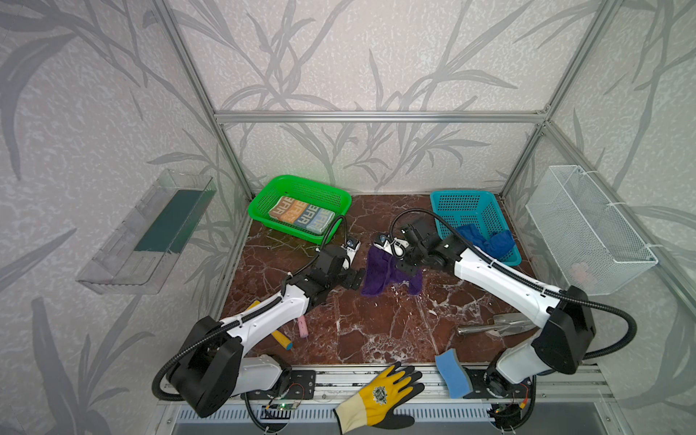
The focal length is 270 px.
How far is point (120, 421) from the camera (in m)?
0.62
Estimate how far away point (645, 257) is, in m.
0.62
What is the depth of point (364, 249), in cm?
105.0
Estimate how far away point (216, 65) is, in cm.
84.7
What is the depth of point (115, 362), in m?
0.61
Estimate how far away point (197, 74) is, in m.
0.85
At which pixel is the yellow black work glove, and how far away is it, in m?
(376, 405), 0.704 m
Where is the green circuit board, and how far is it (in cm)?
(270, 411), 73.7 cm
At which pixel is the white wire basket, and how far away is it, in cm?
(598, 241), 63.4 cm
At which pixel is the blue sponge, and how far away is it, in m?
(456, 378), 0.731 m
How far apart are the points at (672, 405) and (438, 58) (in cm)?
105.7
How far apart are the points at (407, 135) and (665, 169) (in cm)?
72.0
